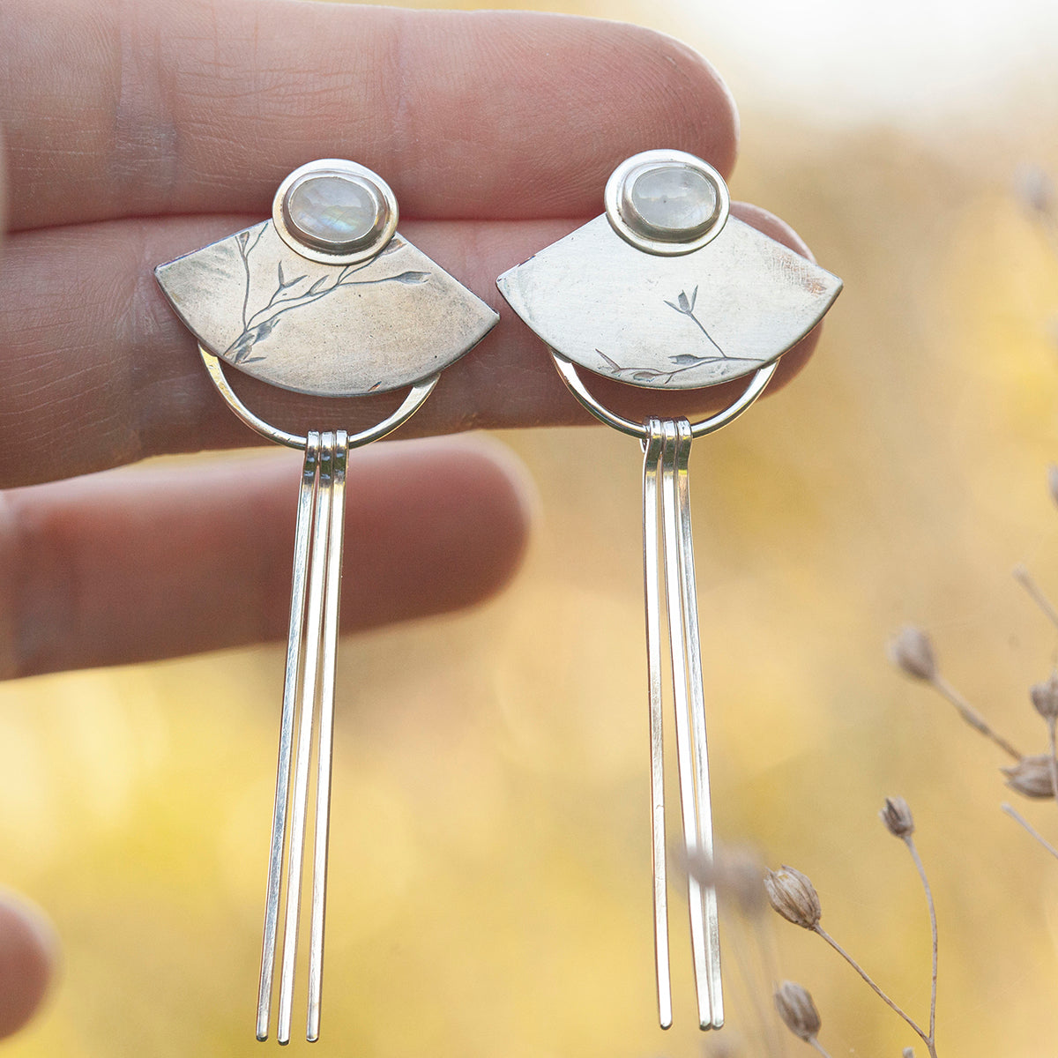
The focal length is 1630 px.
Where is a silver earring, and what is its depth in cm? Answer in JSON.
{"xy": [321, 343], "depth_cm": 12.1}
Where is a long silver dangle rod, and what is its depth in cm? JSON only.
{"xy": [327, 730], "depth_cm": 11.6}
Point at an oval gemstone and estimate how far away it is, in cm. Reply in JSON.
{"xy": [334, 212], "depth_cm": 12.0}
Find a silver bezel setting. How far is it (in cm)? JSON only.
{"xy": [333, 249], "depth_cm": 12.1}
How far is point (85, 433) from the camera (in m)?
0.128
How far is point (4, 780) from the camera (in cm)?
15.9
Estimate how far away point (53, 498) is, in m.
0.149
